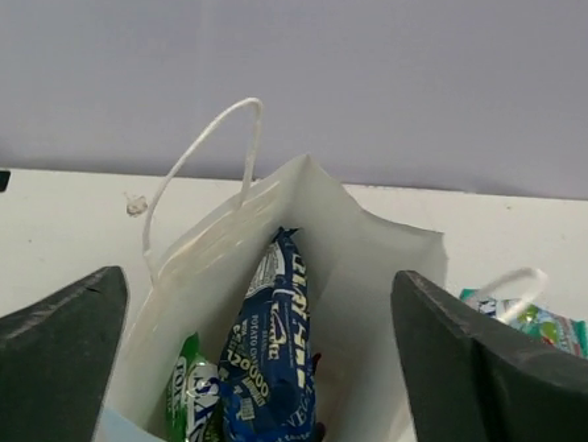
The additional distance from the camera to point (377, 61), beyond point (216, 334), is 5 in.
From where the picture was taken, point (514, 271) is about 26 in away.
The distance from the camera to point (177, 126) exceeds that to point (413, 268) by 10 in.
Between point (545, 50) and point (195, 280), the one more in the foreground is point (195, 280).
